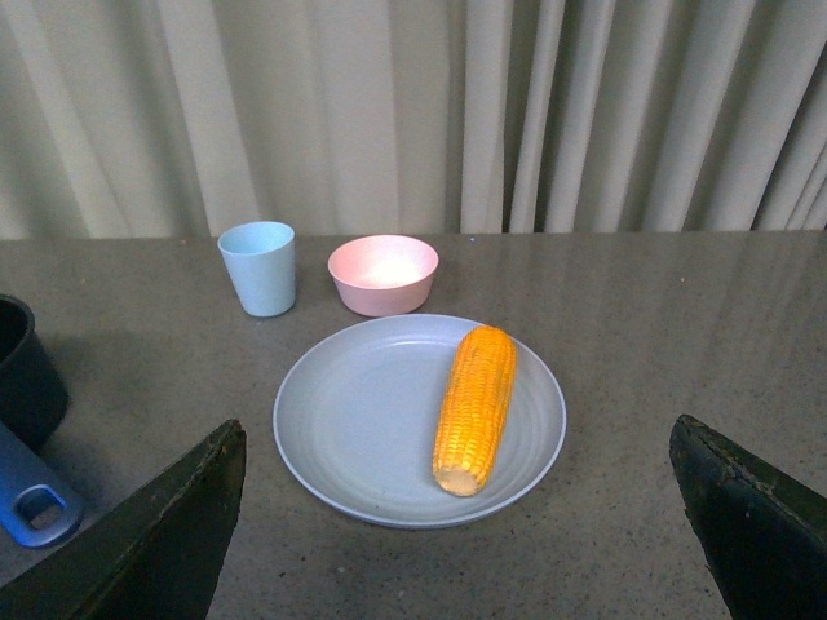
Prompt: How much do the fingers need to go left or right to get in line with the plate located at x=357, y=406 (inches)? Count right as positive.
Response: -2.2

Prompt: Give the along-axis distance from the fingertip plane to the ribbed yellow-orange corn. [inches]
Response: 9.1

Prompt: Is the ribbed yellow-orange corn leftward or rightward of the gripper?
Response: right

Prompt: Does the TCP fall short of the plate after 6 inches along its heading? Reply YES or NO.
Response: YES

